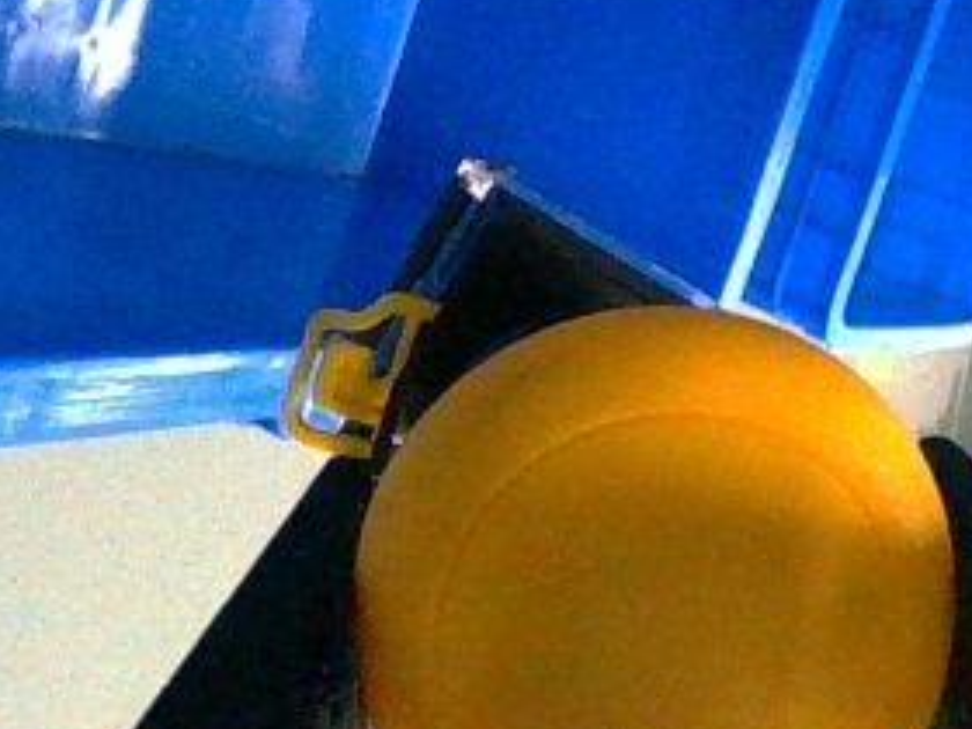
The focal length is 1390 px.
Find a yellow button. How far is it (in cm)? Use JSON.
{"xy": [650, 609], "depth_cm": 8.0}
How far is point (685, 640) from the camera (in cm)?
8.0
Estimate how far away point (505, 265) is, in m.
0.104
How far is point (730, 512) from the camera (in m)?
0.080
